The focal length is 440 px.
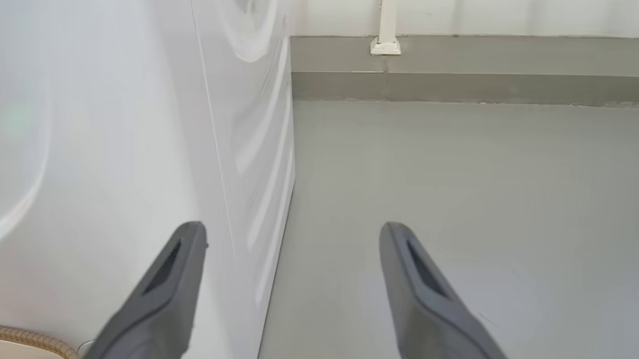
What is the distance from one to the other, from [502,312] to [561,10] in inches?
37.57

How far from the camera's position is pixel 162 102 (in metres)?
0.248

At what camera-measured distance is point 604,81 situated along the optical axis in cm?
103.4

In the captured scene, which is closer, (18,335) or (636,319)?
(18,335)

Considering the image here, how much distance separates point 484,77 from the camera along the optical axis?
1.053 m

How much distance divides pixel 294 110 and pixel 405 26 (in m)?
0.431

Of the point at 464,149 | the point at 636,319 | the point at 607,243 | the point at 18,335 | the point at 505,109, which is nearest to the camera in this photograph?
the point at 18,335

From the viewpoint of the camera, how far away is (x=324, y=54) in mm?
1163

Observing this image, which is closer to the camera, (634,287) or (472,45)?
(634,287)

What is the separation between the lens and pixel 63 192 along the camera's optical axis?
0.291 meters

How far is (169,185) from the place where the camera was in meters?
0.281

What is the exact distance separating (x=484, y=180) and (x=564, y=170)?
0.157 metres

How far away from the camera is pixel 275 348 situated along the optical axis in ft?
1.786

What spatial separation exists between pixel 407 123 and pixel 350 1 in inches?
15.91

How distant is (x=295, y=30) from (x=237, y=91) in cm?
90.8

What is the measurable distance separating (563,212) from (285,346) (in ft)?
1.707

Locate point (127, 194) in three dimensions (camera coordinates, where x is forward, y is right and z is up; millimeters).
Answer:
(288, -130, -10)

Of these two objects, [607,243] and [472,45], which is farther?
[472,45]

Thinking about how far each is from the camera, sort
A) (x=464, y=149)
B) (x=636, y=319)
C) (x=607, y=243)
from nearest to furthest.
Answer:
1. (x=636, y=319)
2. (x=607, y=243)
3. (x=464, y=149)

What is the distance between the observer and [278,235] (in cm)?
64.6

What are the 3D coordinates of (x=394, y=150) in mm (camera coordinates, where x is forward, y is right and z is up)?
(933, 150, 60)

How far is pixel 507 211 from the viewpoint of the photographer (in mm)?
767

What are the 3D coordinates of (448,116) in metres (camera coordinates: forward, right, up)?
(1.046, 0.290, 0.144)
